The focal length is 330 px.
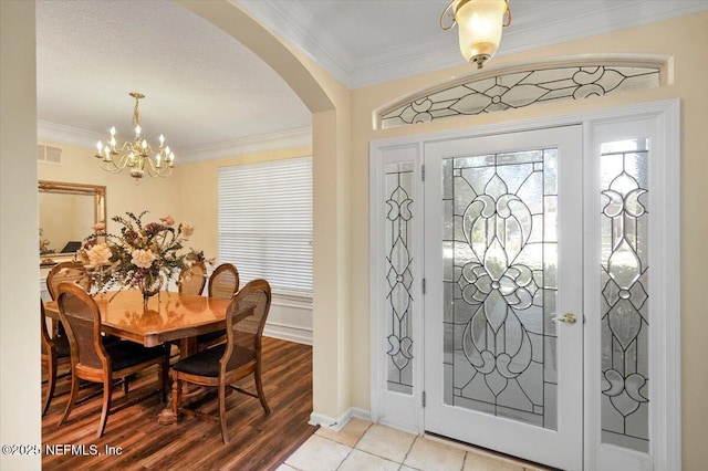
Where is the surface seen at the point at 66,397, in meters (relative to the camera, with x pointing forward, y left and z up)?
(2.91, 2.55, -1.44)

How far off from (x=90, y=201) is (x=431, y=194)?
454cm

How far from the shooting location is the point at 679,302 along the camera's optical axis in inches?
68.4

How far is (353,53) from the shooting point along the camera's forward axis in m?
2.43

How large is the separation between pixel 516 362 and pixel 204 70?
3188 mm

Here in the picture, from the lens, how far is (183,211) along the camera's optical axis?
535cm

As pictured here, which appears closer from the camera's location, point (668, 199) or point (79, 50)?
point (668, 199)

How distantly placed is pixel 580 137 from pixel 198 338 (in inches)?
137

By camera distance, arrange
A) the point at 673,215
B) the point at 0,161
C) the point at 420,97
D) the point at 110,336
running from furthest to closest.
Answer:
the point at 110,336
the point at 420,97
the point at 673,215
the point at 0,161

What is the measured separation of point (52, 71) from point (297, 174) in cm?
247

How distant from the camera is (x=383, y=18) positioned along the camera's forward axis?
6.69 ft

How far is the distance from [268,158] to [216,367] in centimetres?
299

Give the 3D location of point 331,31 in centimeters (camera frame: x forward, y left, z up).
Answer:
(218, 15, 135)

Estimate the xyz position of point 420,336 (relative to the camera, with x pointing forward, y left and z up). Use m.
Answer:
(2.40, -0.49, -0.74)

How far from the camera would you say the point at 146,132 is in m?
4.28

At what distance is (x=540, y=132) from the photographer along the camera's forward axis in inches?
80.0

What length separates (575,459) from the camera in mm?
1968

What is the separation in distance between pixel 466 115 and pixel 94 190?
4.75 meters

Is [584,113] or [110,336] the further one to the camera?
[110,336]

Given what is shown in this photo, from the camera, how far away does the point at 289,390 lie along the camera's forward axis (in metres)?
3.10

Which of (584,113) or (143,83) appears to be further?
(143,83)

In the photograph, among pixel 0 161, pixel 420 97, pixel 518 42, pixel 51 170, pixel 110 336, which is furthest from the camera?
pixel 51 170

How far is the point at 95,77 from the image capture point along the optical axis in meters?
2.77
